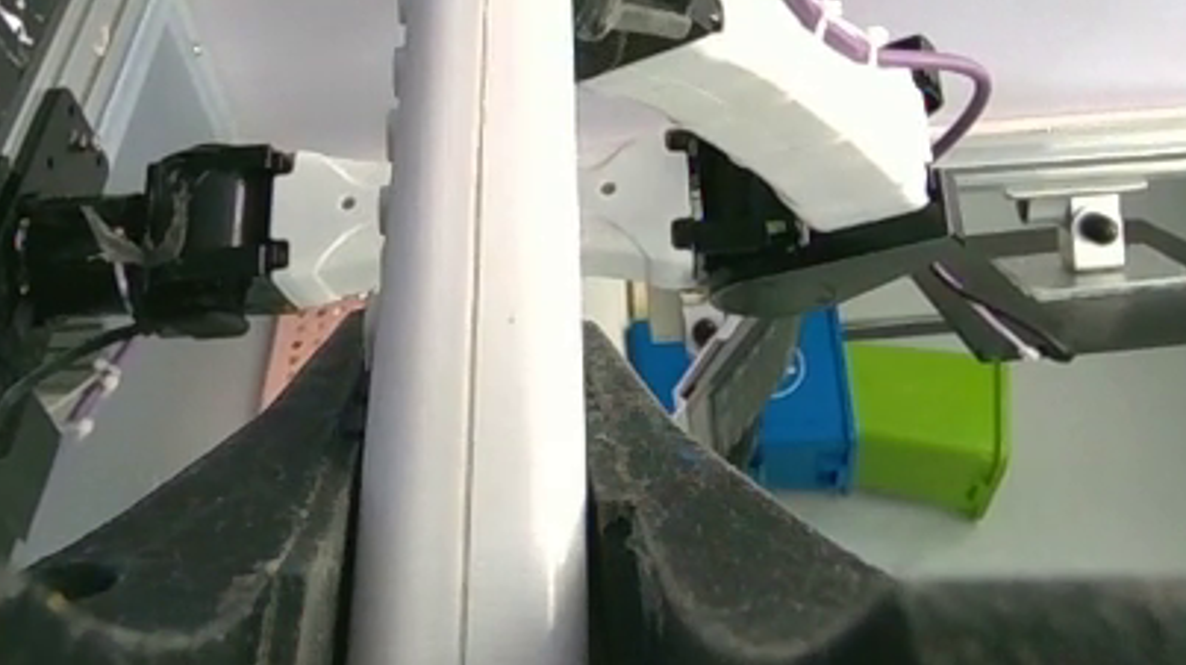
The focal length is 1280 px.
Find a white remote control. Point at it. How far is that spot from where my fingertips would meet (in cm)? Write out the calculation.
Where the fingertips would meet: at (474, 323), depth ≈ 14.9 cm
White remote control: at (463, 189), depth ≈ 10.5 cm
Ahead = object depth − fingertip depth = 10.5 − 14.9 = -4.4 cm
Right of the fingertips ≈ 0.0 cm
Down from the fingertips ≈ -1.6 cm
Total distance = √(ahead² + right² + down²) = √((-4.4)² + 0.0² + (-1.6)²) = 4.7 cm
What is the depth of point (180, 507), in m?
0.086
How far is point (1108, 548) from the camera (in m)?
2.780
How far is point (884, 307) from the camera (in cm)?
311.2
